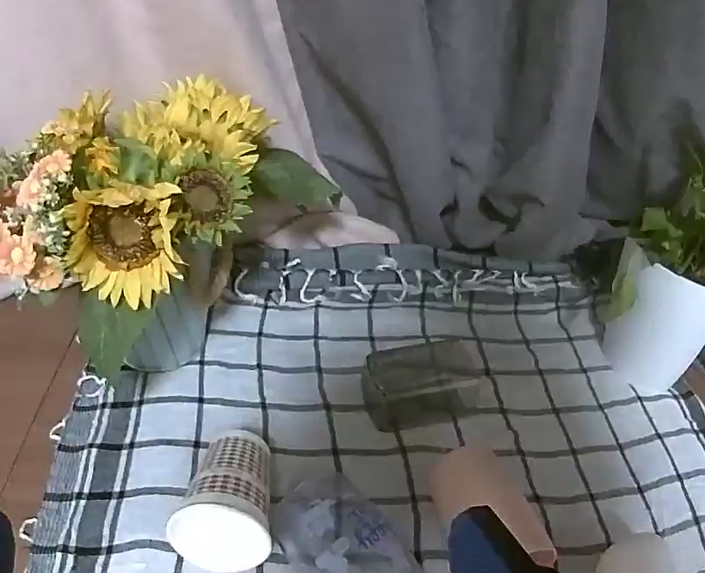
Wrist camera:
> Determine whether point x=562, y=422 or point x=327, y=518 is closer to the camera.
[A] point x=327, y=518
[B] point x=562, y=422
A
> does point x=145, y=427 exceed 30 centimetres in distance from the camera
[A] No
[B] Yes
B
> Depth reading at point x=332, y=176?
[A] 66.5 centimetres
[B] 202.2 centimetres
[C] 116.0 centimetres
A
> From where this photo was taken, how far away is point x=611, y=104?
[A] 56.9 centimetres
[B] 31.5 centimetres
A
